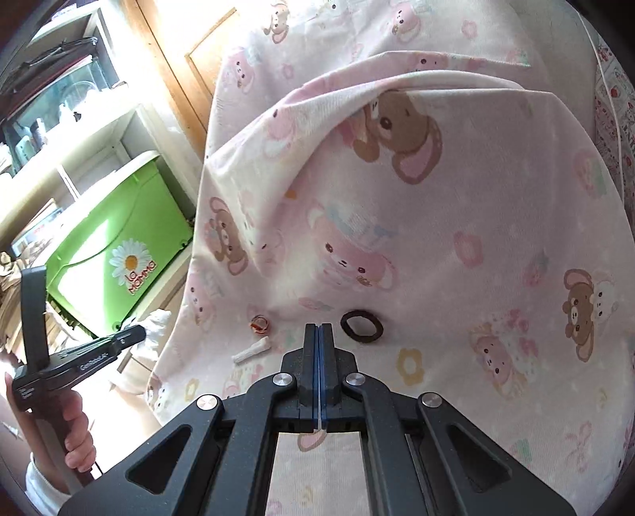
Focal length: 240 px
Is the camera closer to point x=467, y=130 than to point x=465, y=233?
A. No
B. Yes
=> B
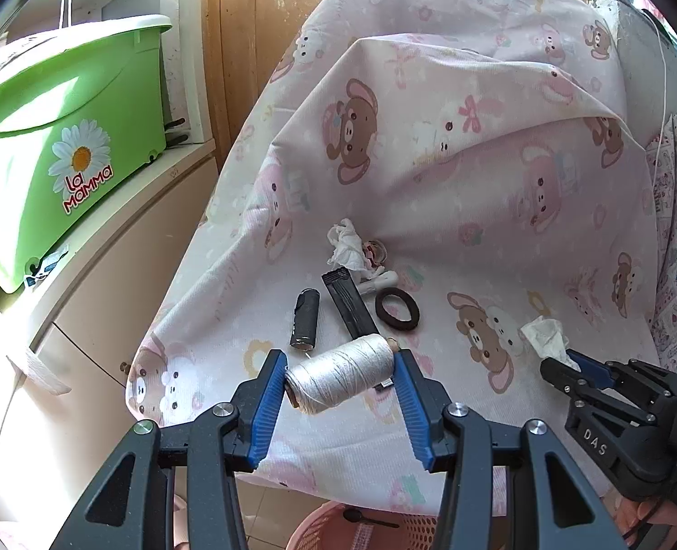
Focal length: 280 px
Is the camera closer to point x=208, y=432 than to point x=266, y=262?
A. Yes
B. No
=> A
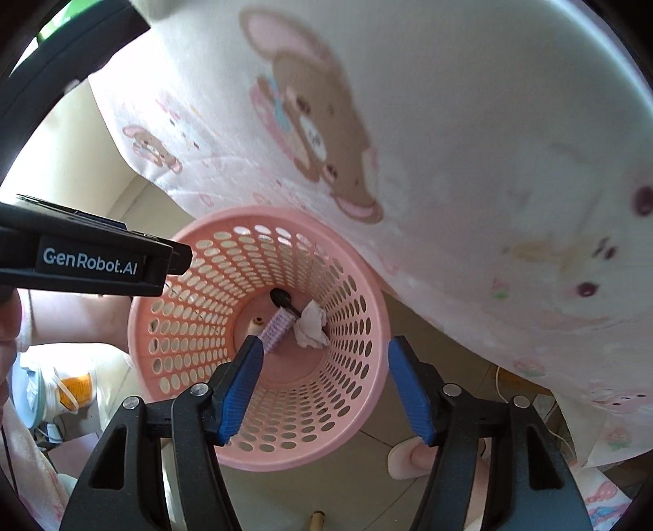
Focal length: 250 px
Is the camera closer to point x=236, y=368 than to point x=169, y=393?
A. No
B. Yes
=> B
